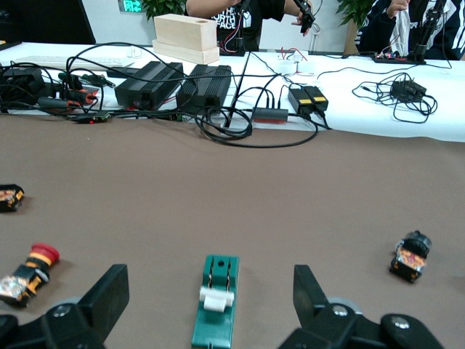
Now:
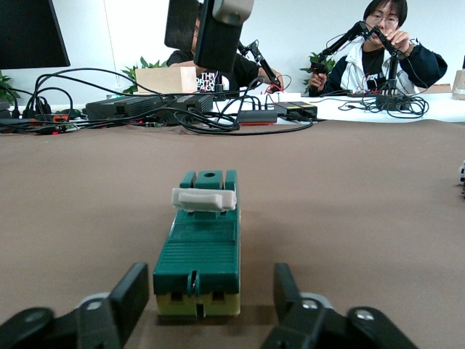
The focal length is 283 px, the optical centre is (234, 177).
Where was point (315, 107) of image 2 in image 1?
[326, 102]
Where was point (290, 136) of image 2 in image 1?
[294, 152]
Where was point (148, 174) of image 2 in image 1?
[177, 207]
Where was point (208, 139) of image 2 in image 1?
[223, 152]
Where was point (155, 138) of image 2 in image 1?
[178, 143]
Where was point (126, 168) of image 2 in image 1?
[160, 195]
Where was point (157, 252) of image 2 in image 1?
[189, 302]
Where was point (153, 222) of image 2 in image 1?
[185, 271]
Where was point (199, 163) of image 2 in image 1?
[215, 193]
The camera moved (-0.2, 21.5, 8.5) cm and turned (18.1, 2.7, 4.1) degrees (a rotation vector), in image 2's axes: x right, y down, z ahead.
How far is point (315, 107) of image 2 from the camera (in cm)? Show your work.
In image 1: (326, 102)
Lens distortion: small
With the camera's turn undone = (326, 102) rotated by (-18.1, -2.7, -4.1) degrees = (306, 188)
Parallax in y = 188 - 107 = 81 px
Pixels from centre = 188 - 177 = 11 px
Depth = (focal length × move down - pixels from centre × move ahead) / parallax = (283 × 21.5 - 11 × 8.5) / 81 = (6084.5 - 93.5) / 81 = 5991 / 81 = 74.0 cm
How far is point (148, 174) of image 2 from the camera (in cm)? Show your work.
In image 1: (177, 207)
Lens distortion: small
With the camera's turn undone = (177, 207) rotated by (-18.1, -2.7, -4.1) degrees = (163, 310)
Parallax in y = 310 - 174 = 136 px
Pixels from centre = 310 - 177 = 133 px
Depth = (focal length × move down - pixels from centre × move ahead) / parallax = (283 × 21.5 - 133 × 8.5) / 136 = (6084.5 - 1130.5) / 136 = 4954 / 136 = 36.4 cm
